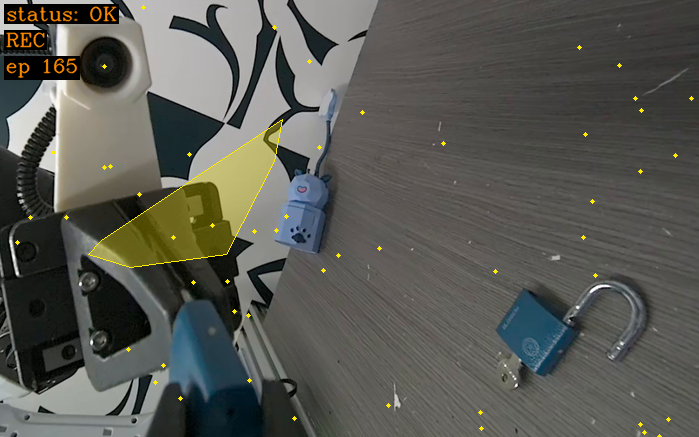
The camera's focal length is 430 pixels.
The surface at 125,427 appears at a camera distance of 41.1 cm.
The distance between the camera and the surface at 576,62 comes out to 36.9 cm.
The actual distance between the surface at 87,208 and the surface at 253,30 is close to 59.6 cm.
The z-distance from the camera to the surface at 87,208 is 14.9 cm.
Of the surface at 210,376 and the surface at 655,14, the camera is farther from the surface at 655,14.
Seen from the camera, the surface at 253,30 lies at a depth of 67.0 cm.
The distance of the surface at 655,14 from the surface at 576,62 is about 4.9 cm.
